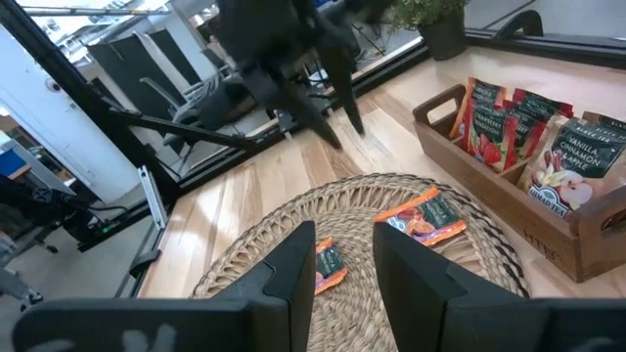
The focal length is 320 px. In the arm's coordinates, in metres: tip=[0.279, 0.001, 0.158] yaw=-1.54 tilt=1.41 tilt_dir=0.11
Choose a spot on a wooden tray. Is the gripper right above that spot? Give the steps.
Wooden tray: at (583, 248)
Where the gripper would land: below the image
Error right in the image ≈ 0.114 m
Error up in the image ≈ 0.063 m
Image right, in the arm's axes = (cos(yaw), sin(yaw)) = (cos(-1.54), sin(-1.54)) = (0.031, -1.000)
Image up, in the arm's axes = (-sin(yaw), cos(yaw)) = (1.000, 0.031)
Move = error right · image right + error up · image up = 0.114 · (0.031, -1.000) + 0.063 · (1.000, 0.031) = (0.067, -0.112) m
New position = tip + move = (0.279, 0.001) + (0.067, -0.112) = (0.346, -0.111) m
Distance to move = √(0.067² + (-0.112)²) = 0.131 m
Lined up (within 0.02 m)? 0.131 ≥ 0.02, so no
